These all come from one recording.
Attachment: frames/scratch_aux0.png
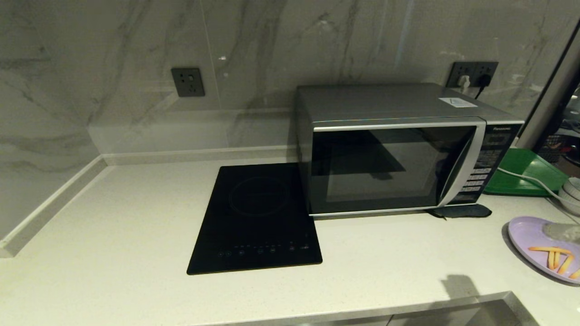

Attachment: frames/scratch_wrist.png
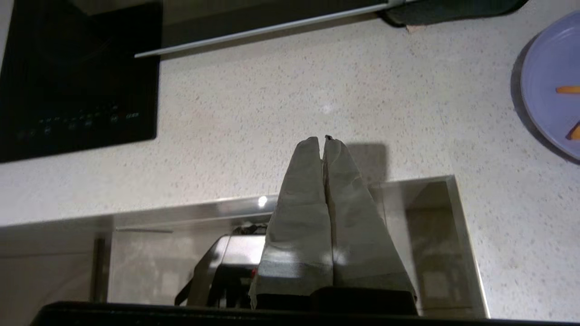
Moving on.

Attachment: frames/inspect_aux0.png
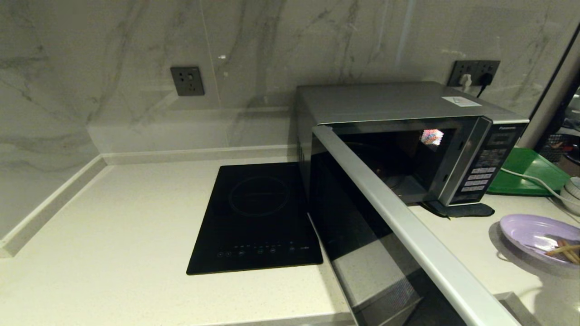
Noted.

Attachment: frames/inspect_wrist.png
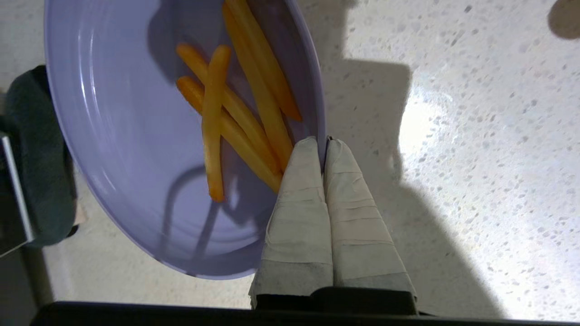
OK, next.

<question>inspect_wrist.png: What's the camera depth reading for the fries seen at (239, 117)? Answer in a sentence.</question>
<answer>I'd estimate 171 millimeters.</answer>
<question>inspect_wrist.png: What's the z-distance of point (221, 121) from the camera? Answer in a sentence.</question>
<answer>The depth is 175 millimeters.</answer>
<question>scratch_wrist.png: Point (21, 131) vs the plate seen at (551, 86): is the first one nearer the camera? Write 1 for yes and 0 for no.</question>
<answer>0</answer>
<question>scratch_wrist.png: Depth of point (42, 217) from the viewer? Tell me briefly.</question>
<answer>About 431 millimeters.</answer>
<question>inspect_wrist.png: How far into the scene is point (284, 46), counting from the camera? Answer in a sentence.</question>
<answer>The camera is 154 millimeters from point (284, 46).</answer>
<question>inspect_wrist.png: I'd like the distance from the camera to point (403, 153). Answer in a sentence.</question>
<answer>The depth is 196 millimeters.</answer>
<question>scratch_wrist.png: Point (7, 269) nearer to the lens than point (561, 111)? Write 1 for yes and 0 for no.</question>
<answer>0</answer>
